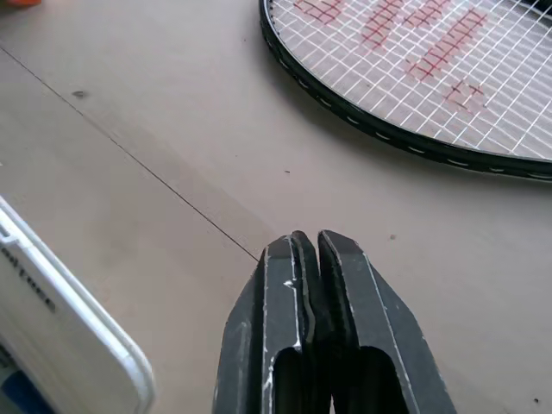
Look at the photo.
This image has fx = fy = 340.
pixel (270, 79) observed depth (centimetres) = 23.4
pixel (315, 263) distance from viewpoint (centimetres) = 8.0
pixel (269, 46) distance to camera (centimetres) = 24.1
